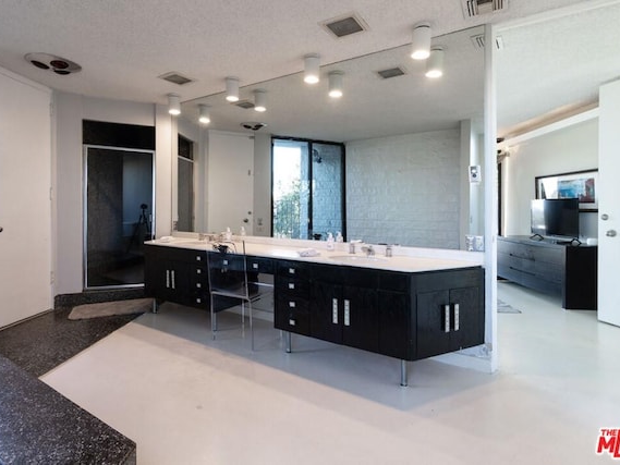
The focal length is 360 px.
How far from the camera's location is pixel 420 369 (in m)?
2.74

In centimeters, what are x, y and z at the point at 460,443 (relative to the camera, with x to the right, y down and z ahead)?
(77, 109, 185)

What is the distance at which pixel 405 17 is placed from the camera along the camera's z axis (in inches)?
98.9

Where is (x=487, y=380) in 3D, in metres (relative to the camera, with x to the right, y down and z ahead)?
(1.26, 1.05, 2.56)

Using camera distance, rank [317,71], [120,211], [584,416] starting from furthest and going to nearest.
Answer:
[120,211] > [317,71] > [584,416]

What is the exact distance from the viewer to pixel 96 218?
447 centimetres

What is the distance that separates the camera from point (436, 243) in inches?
116

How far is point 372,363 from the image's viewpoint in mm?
2848

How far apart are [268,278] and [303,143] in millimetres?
1472

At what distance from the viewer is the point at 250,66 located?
3351mm

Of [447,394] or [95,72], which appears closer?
[447,394]

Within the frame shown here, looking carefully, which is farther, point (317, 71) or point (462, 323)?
point (317, 71)

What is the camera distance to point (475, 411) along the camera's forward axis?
2.16m

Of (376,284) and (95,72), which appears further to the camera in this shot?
(95,72)

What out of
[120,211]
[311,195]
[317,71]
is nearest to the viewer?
[317,71]

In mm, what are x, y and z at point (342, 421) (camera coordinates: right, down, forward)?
(185, 1084, 2038)

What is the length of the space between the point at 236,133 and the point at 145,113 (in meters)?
1.35

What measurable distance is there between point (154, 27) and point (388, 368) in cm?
314

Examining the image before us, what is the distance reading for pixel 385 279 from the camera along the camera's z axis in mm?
2433

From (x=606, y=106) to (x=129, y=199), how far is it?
5686 mm

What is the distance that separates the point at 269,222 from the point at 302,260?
4.06 ft

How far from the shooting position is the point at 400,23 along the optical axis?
8.47 ft

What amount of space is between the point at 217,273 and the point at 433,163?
7.25ft
